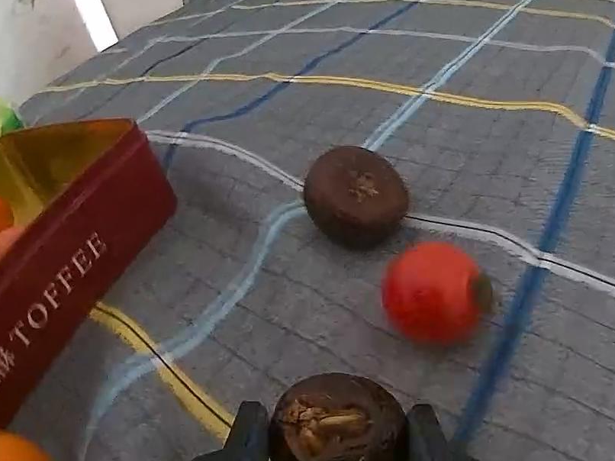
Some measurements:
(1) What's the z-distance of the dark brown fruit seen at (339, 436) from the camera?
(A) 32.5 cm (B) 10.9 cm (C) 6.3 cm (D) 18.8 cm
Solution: (B)
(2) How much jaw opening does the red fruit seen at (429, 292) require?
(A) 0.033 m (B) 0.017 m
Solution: (A)
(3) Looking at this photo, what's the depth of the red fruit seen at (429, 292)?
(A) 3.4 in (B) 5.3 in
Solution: (B)
